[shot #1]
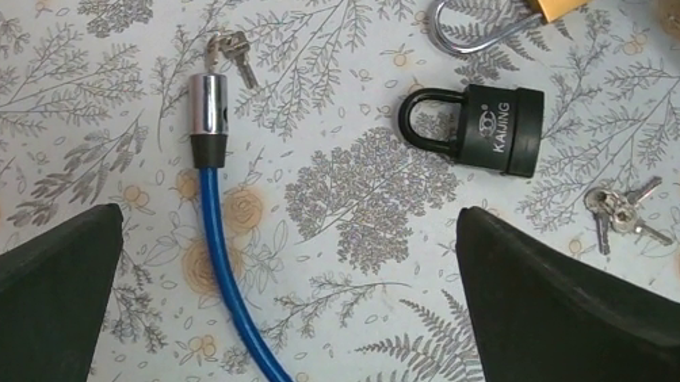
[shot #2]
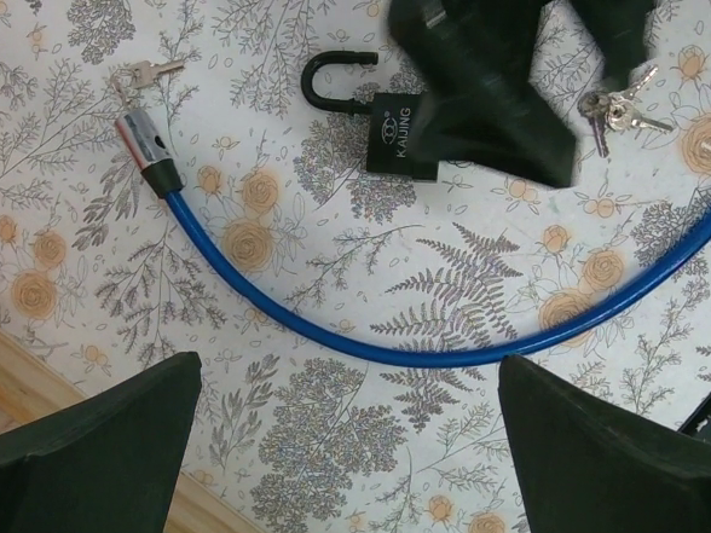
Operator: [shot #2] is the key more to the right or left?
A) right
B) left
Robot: B
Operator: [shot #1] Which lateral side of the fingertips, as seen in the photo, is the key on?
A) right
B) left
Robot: B
